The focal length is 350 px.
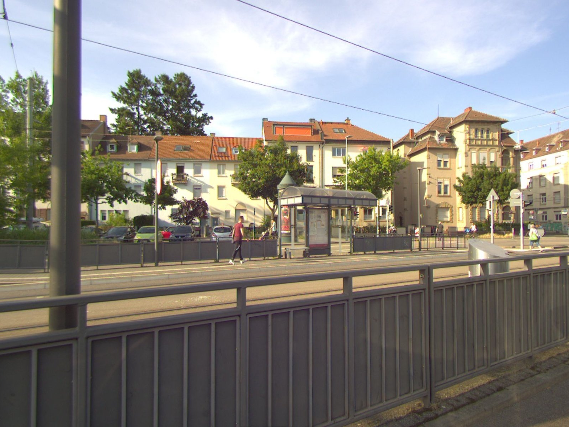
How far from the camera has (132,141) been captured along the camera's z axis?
156 feet

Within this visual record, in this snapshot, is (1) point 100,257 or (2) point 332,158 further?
(2) point 332,158

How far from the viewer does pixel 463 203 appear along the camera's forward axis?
165 feet

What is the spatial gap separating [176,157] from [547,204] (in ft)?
220

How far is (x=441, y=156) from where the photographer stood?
5218 cm

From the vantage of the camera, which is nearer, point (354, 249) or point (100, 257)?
point (100, 257)

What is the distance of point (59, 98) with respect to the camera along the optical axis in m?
1.44

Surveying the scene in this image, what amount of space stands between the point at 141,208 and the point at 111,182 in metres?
24.3

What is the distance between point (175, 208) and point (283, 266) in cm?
3832

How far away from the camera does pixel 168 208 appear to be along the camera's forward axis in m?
47.1

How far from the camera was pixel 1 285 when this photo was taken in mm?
8162

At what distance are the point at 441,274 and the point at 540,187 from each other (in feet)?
240

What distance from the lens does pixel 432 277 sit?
9894 mm

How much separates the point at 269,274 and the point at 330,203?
753cm

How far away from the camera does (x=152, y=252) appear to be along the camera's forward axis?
12.6 meters

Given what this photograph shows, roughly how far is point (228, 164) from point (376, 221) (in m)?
21.2

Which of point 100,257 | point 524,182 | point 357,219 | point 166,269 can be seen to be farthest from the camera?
point 524,182

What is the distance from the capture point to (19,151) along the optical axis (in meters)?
22.4

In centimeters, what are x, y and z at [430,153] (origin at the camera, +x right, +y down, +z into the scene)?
(2147, -843, 5195)

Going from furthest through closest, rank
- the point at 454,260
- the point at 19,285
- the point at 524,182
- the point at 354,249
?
the point at 524,182 → the point at 354,249 → the point at 19,285 → the point at 454,260

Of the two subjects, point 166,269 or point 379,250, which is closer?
point 166,269

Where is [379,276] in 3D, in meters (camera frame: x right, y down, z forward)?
(2.74, 1.74, 10.14)

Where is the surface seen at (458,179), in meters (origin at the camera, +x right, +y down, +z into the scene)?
(22.38, -4.15, 45.30)
